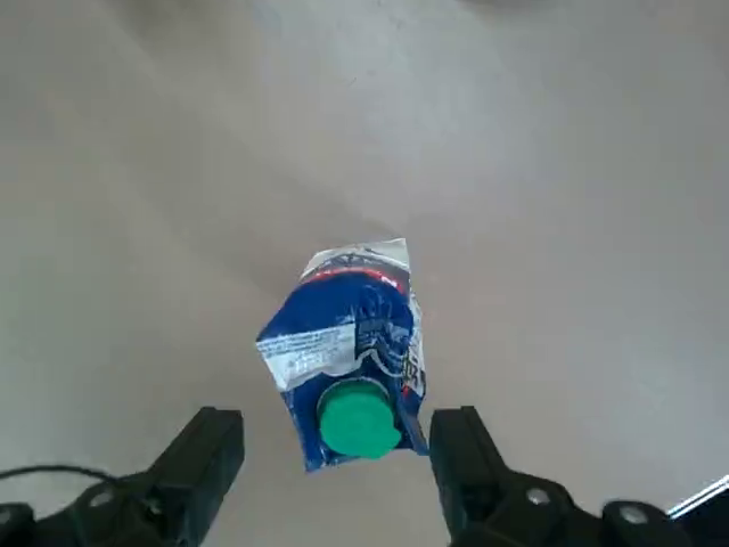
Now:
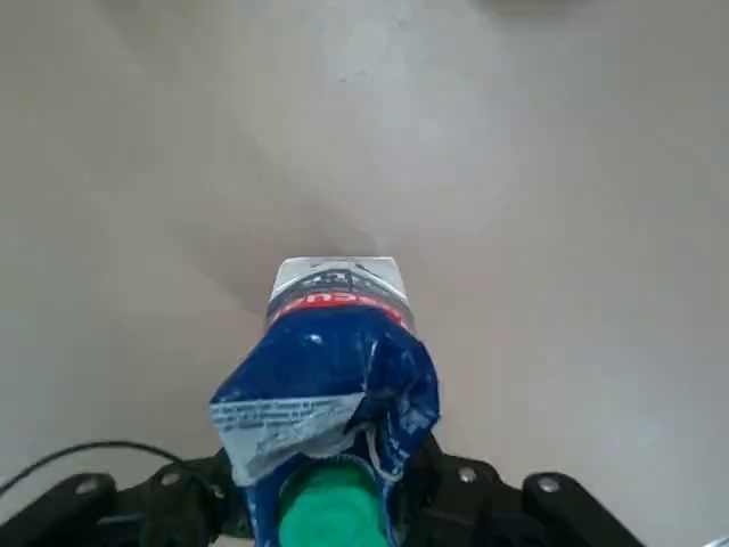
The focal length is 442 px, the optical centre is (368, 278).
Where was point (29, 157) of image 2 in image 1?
[85, 177]
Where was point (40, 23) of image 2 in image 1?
[88, 60]
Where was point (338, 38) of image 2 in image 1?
[344, 46]
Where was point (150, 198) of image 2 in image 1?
[191, 203]
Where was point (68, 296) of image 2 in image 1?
[126, 296]
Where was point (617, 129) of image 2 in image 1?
[603, 102]
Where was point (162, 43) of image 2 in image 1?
[191, 66]
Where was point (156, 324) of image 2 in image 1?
[204, 314]
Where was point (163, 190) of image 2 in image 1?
[201, 195]
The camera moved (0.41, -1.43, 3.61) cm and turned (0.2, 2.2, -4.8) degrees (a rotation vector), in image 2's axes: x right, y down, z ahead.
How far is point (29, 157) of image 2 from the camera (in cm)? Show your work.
In image 1: (85, 177)
Lens distortion: small
Without the rotation = (85, 177) rotated by (-0.2, -2.2, 4.8) degrees = (70, 151)
Parallax in x = 70 - 29 = 41 px
Pixels from centre = 70 - 368 = -298 px
Depth = (focal length × move right - pixels from centre × move ahead) / parallax = (442 × 0.41 - (-298) × 3.61) / 41 = (181.22 - (-1075.78)) / 41 = 1257 / 41 = 30.7 cm
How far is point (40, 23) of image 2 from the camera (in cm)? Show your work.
In image 1: (88, 60)
Lens distortion: small
Without the rotation = (88, 60) rotated by (-0.2, -2.2, 4.8) degrees = (84, 33)
Parallax in x = 84 - 40 = 44 px
Pixels from centre = 84 - 368 = -284 px
Depth = (focal length × move right - pixels from centre × move ahead) / parallax = (442 × 0.41 - (-284) × 3.61) / 44 = (181.22 - (-1025.24)) / 44 = 1206.46 / 44 = 27.4 cm
